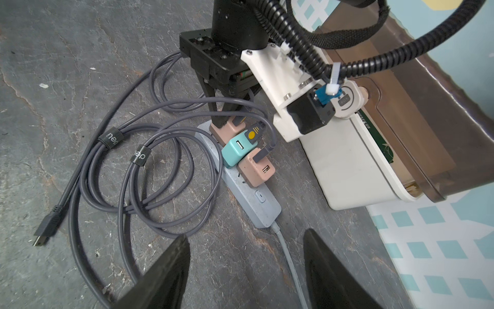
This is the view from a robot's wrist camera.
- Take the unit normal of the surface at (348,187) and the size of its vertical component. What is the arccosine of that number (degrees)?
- 87 deg
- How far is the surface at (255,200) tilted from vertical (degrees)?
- 85 deg
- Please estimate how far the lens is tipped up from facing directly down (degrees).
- 38 deg
